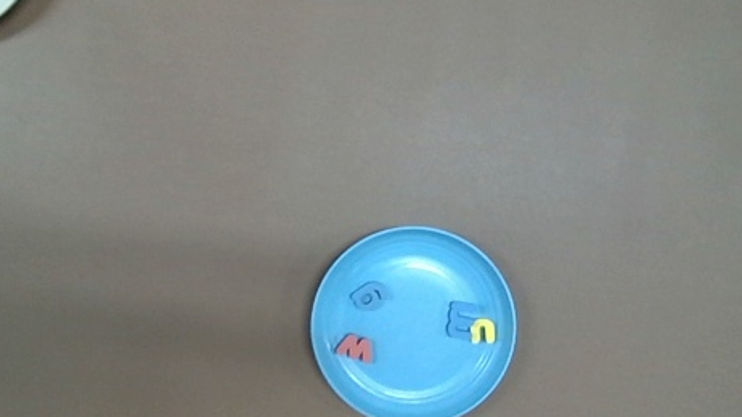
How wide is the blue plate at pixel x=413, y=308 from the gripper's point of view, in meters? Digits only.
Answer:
0.195
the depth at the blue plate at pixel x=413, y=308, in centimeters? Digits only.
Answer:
61.7
